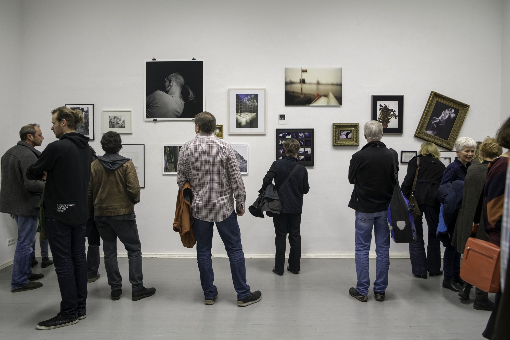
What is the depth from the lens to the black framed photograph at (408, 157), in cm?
499.6
